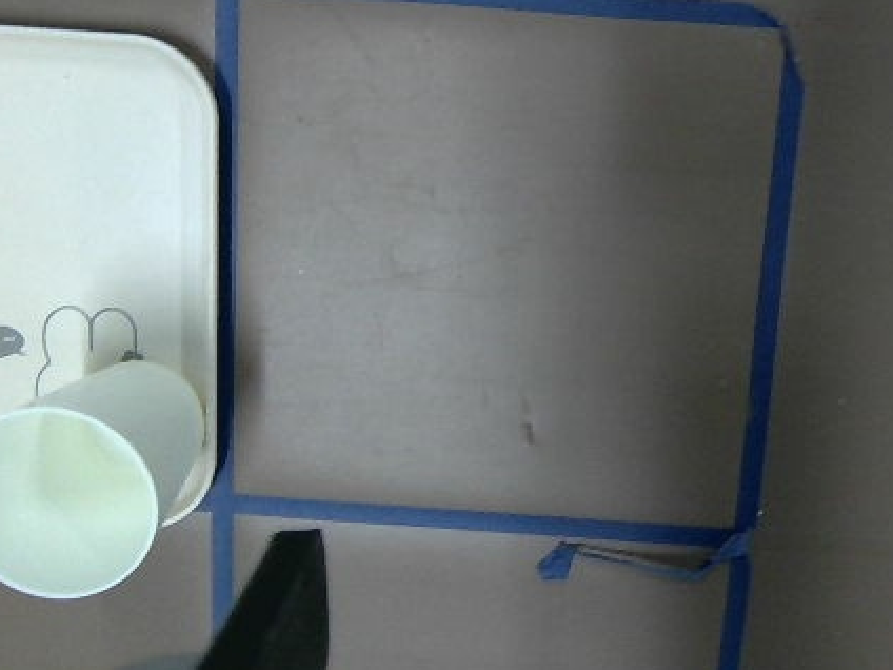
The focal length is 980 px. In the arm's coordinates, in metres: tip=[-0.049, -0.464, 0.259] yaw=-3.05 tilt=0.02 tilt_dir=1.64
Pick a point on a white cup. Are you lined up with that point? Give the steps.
White cup: pixel (68, 483)
Where the gripper would land: (590, 250)
Gap right in the image: about -0.228 m
Gap up in the image: about -0.094 m
Image right, in the arm's axes = (cos(yaw), sin(yaw)) = (cos(-3.05), sin(-3.05)) = (-0.996, -0.091)
Image up, in the arm's axes = (-sin(yaw), cos(yaw)) = (0.091, -0.996)
Move = gap right * image right + gap up * image up = -0.228 * (-0.996, -0.091) + (-0.094) * (0.091, -0.996) = (0.219, 0.114) m
Goal = tip + move = (-0.049, -0.464) + (0.219, 0.114) = (0.170, -0.350) m
Length of the move = sqrt(0.219^2 + 0.114^2) = 0.247 m
Lined up (within 0.02 m)? 0.247 >= 0.02, so no
